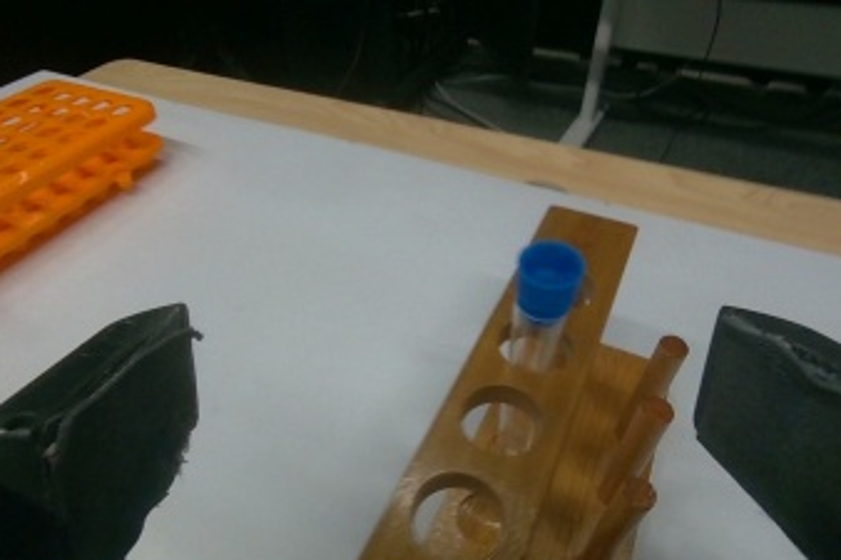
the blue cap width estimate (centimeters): 1.5
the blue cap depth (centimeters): 13.7
